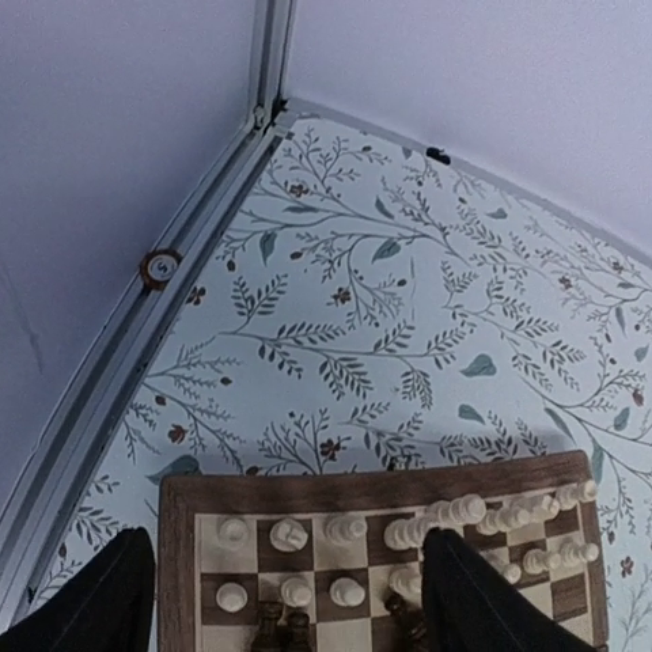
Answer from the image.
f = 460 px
**Question:** How far in the gripper's pointing direction does the dark pawn @ (298, 621) lie beyond the fingertips?
**Answer:** 57 millimetres

**Question:** How far the fingers are from the board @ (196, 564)?
**Answer:** 158 millimetres

**Question:** pointing at the dark pawn @ (298, 621): required horizontal and vertical move
**Answer:** right by 5 millimetres, down by 144 millimetres

